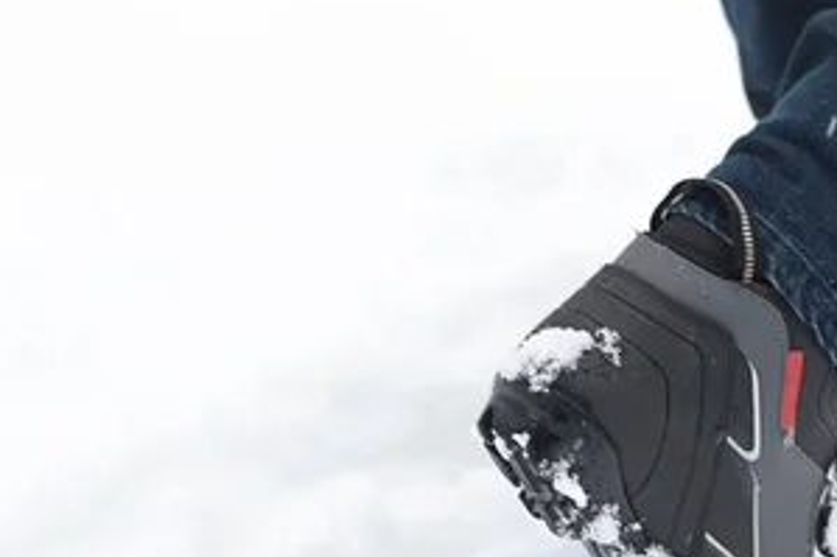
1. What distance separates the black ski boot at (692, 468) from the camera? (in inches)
33.6 in, roughly.
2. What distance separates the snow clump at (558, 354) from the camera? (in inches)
31.7 in, roughly.
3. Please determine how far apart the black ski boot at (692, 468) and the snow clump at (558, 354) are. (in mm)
~100 mm
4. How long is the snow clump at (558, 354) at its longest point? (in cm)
around 5.7 cm
